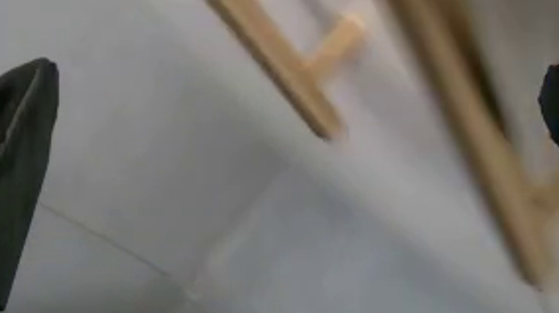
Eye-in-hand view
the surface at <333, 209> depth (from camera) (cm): 83
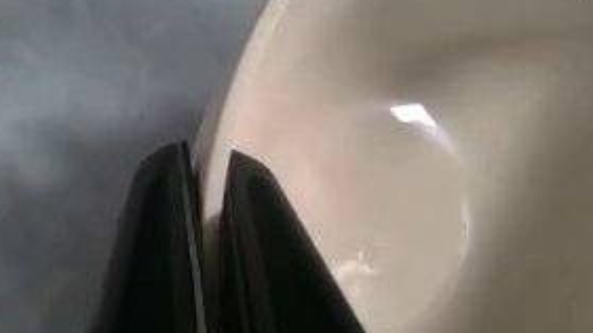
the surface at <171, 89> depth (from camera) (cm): 66
